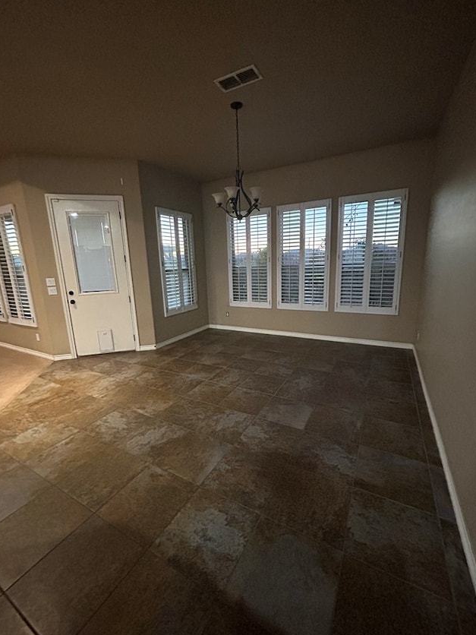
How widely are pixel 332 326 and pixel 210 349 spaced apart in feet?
7.03

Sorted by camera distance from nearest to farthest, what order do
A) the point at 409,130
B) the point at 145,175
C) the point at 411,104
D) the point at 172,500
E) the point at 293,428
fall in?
the point at 172,500
the point at 293,428
the point at 411,104
the point at 409,130
the point at 145,175

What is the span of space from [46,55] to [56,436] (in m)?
3.01

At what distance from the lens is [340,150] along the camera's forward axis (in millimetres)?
4072

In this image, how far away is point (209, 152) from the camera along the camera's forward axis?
3994 millimetres

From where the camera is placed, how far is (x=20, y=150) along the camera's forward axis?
3623 mm

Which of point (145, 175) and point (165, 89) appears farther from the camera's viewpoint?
point (145, 175)

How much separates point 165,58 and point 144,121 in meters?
1.03

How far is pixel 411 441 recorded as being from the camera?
7.33 ft

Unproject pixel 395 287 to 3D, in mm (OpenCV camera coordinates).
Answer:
(2383, -454, 4225)

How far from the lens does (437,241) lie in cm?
296

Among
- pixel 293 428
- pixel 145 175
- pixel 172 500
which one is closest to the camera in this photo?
pixel 172 500

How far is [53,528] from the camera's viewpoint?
1.58 metres

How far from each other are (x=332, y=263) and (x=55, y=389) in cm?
435

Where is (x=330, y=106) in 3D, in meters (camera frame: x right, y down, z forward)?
(0.96, -2.19, 2.90)

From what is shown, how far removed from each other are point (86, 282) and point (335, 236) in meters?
4.00

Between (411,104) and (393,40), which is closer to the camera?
(393,40)

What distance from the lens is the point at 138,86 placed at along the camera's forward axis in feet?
8.10

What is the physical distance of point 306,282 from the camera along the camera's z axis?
4.89 metres

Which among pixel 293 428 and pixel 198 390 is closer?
pixel 293 428

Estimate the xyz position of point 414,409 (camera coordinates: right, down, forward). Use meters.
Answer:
(1.70, 0.88, 2.68)

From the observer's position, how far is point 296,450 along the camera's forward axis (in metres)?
2.16

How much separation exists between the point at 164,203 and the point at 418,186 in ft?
12.7
